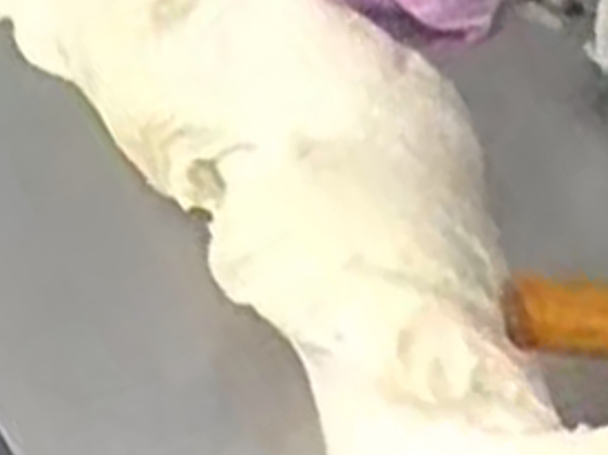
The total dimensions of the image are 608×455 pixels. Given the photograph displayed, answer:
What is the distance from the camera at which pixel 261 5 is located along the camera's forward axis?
0.71 meters

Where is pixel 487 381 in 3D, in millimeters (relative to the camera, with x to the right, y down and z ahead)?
(57, 48, 550)

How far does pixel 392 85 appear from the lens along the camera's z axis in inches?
26.47

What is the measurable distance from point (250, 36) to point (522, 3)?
0.13m

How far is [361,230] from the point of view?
590 mm

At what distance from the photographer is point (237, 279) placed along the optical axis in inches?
23.93

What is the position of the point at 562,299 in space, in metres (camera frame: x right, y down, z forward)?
(0.085, 0.024, 0.576)

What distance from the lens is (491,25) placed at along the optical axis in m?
0.77

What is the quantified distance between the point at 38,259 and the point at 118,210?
0.07 m

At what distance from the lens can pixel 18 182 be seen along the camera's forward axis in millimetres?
973

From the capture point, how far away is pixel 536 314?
22.65 inches

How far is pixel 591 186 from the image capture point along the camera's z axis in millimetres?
714

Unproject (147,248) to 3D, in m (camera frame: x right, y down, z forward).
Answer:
(-0.083, 0.012, 0.967)

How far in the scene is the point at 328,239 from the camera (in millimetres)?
596
